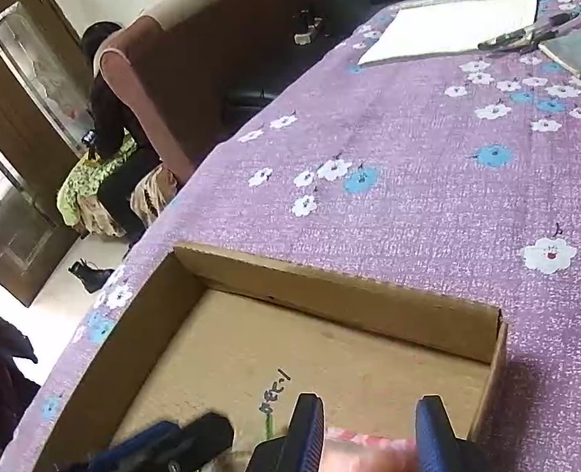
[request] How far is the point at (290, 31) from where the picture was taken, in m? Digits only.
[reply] 1.461
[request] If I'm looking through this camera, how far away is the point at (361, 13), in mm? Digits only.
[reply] 1329
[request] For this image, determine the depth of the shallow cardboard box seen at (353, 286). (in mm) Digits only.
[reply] 165
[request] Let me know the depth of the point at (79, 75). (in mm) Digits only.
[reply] 2756
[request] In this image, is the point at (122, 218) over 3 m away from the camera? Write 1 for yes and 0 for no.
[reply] 0
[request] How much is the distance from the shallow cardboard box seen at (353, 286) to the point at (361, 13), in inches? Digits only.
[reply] 56.6
